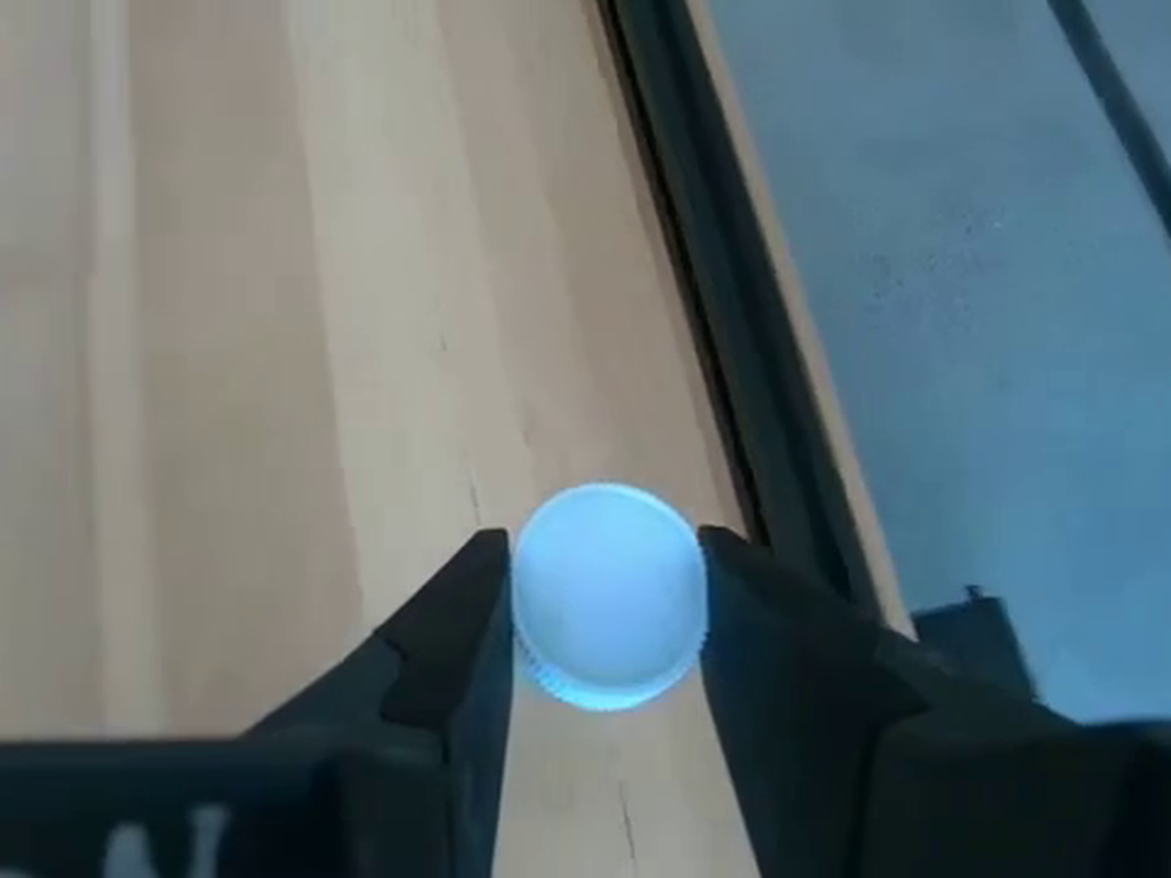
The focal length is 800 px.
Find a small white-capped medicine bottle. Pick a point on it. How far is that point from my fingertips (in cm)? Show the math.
Where the fingertips would meet: at (614, 571), depth: about 10.9 cm
Small white-capped medicine bottle: at (608, 593), depth: about 9.7 cm
Ahead = object depth - fingertip depth = 9.7 - 10.9 = -1.2 cm
Right of the fingertips: about -0.2 cm
Down from the fingertips: about 0.1 cm
Straight-line distance = sqrt(ahead^2 + right^2 + down^2) = sqrt((-1.2)^2 + (-0.2)^2 + 0.1^2) = 1.2 cm
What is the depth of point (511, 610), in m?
0.088
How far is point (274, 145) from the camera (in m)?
0.231
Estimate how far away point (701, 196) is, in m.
0.223
